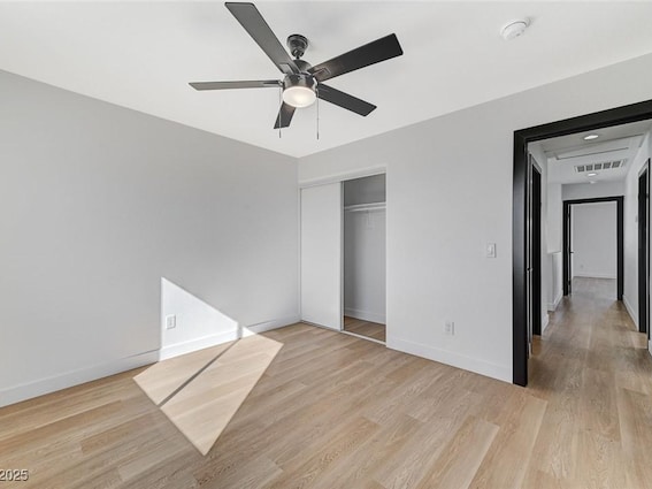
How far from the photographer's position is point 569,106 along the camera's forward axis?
2.22 meters

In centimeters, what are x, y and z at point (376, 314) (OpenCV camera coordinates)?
(76, 105, 441)

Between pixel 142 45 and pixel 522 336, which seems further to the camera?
pixel 522 336

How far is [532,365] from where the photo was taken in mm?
2809

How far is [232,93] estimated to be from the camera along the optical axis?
2.51 metres

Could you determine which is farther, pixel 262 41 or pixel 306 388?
pixel 306 388

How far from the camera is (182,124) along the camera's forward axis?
10.4 ft

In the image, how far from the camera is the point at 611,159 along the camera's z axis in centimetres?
450

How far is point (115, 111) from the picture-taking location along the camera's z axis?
8.96 feet

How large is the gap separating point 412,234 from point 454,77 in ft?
4.79

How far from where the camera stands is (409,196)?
10.3ft

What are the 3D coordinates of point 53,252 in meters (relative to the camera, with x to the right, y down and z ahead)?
(-2.19, 0.06, 2.43)

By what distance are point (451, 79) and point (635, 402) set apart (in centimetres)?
276

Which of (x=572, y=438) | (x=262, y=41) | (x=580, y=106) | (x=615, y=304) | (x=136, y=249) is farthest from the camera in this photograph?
(x=615, y=304)

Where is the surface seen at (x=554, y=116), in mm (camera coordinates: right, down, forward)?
(1792, -999, 2281)

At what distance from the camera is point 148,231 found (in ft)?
9.64

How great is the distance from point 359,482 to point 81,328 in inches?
99.6

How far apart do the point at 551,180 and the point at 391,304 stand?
496 cm

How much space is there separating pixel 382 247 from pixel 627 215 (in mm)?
4739

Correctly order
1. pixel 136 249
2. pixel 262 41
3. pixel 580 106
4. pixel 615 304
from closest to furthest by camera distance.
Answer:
pixel 262 41, pixel 580 106, pixel 136 249, pixel 615 304

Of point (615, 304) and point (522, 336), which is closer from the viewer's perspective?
point (522, 336)

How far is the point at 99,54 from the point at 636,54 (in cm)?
358

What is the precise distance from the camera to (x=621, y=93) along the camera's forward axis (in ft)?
6.63
